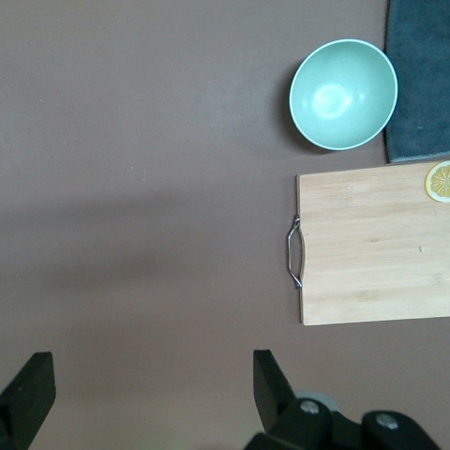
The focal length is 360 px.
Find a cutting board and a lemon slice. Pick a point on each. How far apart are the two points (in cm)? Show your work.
Cutting board: pixel (385, 247), depth ~ 53.2 cm
Lemon slice: pixel (448, 178), depth ~ 50.4 cm
Offset in the image plane ~ 12.3 cm
Depth offset = 53.2 - 50.4 = 2.8 cm
Straight-line distance = sqrt(offset in the image plane**2 + depth offset**2) = sqrt(12.3**2 + 2.8**2) = 12.6 cm
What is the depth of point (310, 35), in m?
0.490
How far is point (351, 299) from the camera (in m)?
0.552
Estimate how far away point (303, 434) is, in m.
0.093
